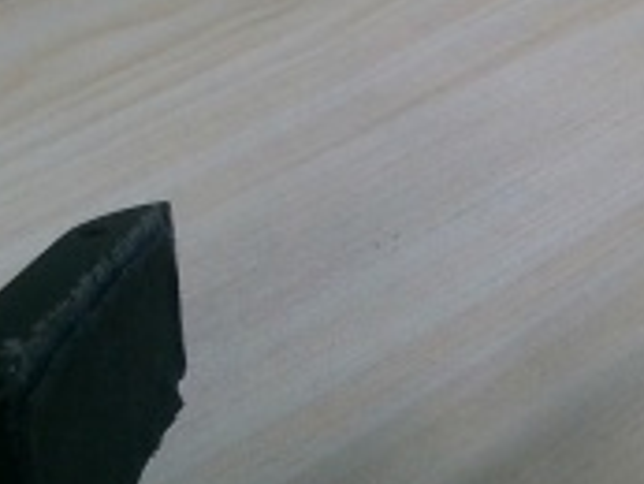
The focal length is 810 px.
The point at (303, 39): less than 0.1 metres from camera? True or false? false
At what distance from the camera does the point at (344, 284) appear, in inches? 6.4
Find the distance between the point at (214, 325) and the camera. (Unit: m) 0.158
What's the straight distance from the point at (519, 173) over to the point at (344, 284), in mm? 47
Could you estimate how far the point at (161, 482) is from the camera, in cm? 14.5
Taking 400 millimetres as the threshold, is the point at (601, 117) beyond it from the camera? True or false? false
